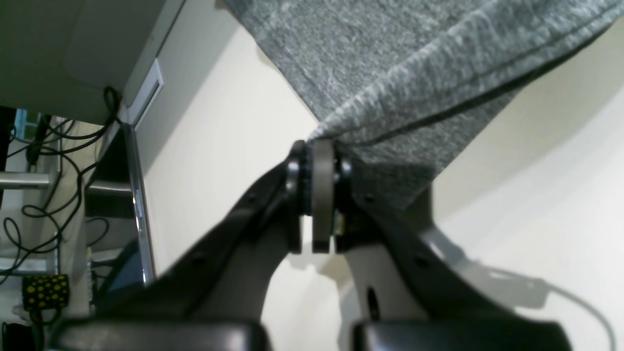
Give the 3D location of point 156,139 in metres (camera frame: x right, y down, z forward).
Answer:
(-0.266, -0.063, 0.435)

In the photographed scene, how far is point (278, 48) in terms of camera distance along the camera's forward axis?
26.9 centimetres

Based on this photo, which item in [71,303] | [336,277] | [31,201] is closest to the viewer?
[336,277]

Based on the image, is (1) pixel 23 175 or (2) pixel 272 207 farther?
(1) pixel 23 175

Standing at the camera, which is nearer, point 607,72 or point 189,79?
point 607,72

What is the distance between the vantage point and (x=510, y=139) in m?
0.142

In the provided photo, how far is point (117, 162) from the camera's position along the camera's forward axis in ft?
1.605

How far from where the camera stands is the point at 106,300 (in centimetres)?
46.2

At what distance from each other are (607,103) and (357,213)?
0.134 m

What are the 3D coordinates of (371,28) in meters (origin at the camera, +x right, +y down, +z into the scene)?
(0.042, -0.116, 0.204)

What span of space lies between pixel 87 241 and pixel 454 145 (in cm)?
72.9

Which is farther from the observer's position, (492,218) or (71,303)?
(71,303)

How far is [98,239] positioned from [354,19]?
23.82 inches

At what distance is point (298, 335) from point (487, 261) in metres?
0.156

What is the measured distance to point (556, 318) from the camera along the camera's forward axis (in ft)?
0.402

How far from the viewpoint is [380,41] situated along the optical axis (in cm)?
19.9

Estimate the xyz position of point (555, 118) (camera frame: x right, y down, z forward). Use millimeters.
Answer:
(120, -30, 131)

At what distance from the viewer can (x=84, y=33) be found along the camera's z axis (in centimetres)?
43.2

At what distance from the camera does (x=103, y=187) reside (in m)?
0.527

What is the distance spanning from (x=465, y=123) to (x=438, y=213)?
0.055 meters

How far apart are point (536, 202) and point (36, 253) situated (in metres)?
1.114

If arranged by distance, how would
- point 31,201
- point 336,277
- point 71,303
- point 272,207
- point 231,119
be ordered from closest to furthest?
point 272,207, point 336,277, point 231,119, point 71,303, point 31,201

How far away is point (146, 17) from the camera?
0.454m
